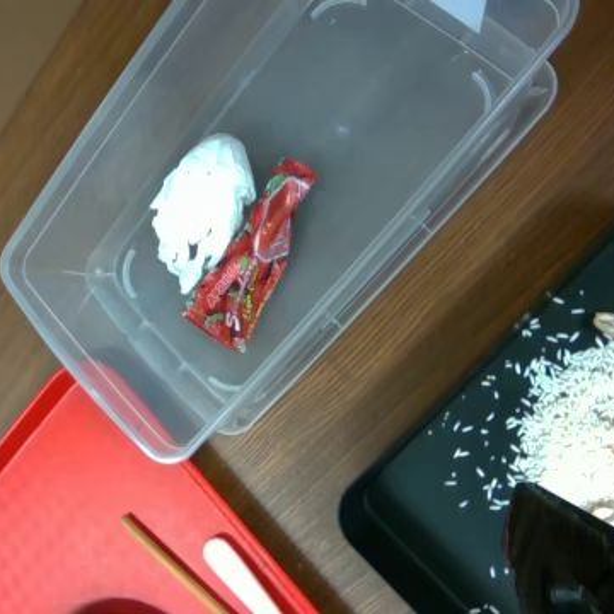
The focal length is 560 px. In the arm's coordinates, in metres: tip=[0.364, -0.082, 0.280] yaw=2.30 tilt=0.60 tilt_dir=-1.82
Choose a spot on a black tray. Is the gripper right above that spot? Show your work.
Black tray: pixel (427, 539)
Going straight down, the gripper lands at: (399, 382)
Offset right in the image ≈ 0.017 m
Offset up in the image ≈ -0.100 m
Image right, in the arm's axes = (cos(yaw), sin(yaw)) = (cos(2.30), sin(2.30)) = (-0.666, 0.746)
Image up, in the arm's axes = (-sin(yaw), cos(yaw)) = (-0.746, -0.666)
Move = offset right × image right + offset up × image up = 0.017 × (-0.666, 0.746) + (-0.100) × (-0.746, -0.666) = (0.063, 0.079) m
Target = tip + move = (0.364, -0.082) + (0.063, 0.079) = (0.427, -0.003) m
Distance to move = √(0.063² + 0.079²) = 0.101 m
Lined up (within 0.02 m)? 0.101 ≥ 0.02, so no
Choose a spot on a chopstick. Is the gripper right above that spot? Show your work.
Chopstick: pixel (188, 580)
Going straight down, the gripper lands at: (399, 382)
Offset right in the image ≈ -0.153 m
Offset up in the image ≈ -0.152 m
Image right, in the arm's axes = (cos(yaw), sin(yaw)) = (cos(2.30), sin(2.30)) = (-0.666, 0.746)
Image up, in the arm's axes = (-sin(yaw), cos(yaw)) = (-0.746, -0.666)
Move = offset right × image right + offset up × image up = -0.153 × (-0.666, 0.746) + (-0.152) × (-0.746, -0.666) = (0.215, -0.013) m
Target = tip + move = (0.364, -0.082) + (0.215, -0.013) = (0.579, -0.095) m
Distance to move = √(0.215² + (-0.013)²) = 0.215 m
Lined up (within 0.02 m)? 0.215 ≥ 0.02, so no
